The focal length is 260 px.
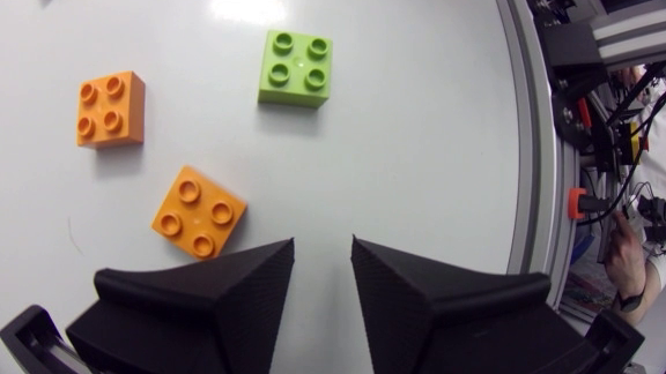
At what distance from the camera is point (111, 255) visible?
9.7 centimetres

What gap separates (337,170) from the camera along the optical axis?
0.441ft

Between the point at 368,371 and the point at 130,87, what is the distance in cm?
21.3

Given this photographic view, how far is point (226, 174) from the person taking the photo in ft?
0.384

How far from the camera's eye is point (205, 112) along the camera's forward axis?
0.112 metres

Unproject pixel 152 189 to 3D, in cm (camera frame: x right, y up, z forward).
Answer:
(-8.7, -0.2, 10.5)

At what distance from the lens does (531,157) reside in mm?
174

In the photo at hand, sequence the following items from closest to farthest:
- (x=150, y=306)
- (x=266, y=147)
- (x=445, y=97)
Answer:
1. (x=150, y=306)
2. (x=266, y=147)
3. (x=445, y=97)

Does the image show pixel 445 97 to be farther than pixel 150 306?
Yes

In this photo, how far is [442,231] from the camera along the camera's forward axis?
0.158m

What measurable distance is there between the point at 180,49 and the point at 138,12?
4.5 centimetres

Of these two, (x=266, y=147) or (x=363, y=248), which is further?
(x=266, y=147)

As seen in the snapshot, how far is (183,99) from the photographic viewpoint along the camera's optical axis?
0.108 meters

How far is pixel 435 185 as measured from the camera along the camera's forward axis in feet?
0.508

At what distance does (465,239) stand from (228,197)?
0.505ft

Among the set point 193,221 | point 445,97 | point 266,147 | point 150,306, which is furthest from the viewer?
point 445,97

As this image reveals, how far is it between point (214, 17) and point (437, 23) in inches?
6.04

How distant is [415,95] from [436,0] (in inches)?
3.79

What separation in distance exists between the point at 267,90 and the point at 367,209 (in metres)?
0.079

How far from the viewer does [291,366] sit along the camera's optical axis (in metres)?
0.130

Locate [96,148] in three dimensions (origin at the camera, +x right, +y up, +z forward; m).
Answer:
(-0.119, 0.018, 0.091)

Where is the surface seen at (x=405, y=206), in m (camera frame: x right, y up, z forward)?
(0.042, -0.011, 0.148)
